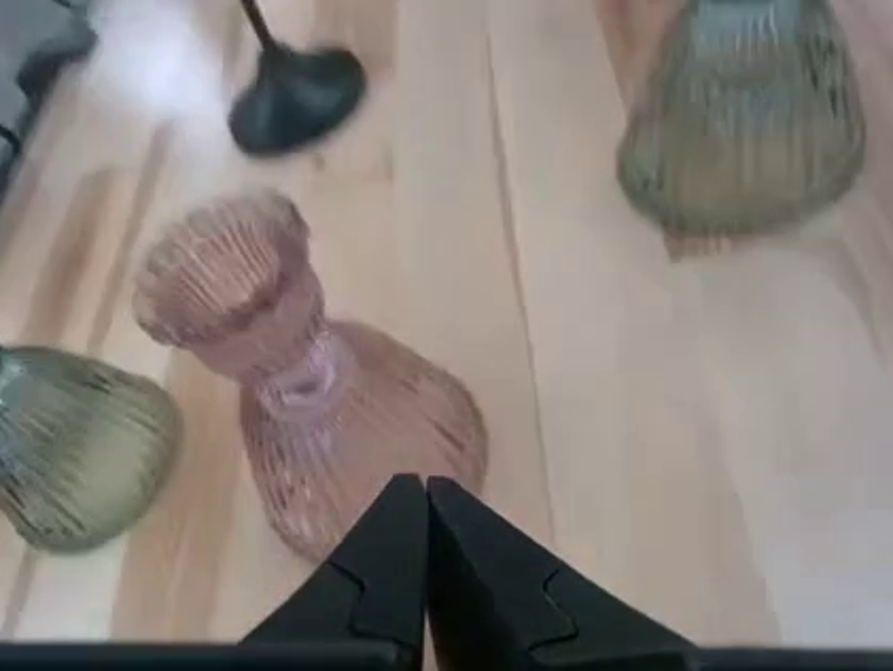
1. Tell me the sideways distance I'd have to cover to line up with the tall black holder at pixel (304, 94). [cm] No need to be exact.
4 centimeters to the left
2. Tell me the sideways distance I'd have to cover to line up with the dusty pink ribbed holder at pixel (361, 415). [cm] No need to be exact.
1 centimeter to the left
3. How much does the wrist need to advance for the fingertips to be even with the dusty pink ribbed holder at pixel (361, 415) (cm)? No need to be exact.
7 centimeters
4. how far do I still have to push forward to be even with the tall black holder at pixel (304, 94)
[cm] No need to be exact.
24 centimeters
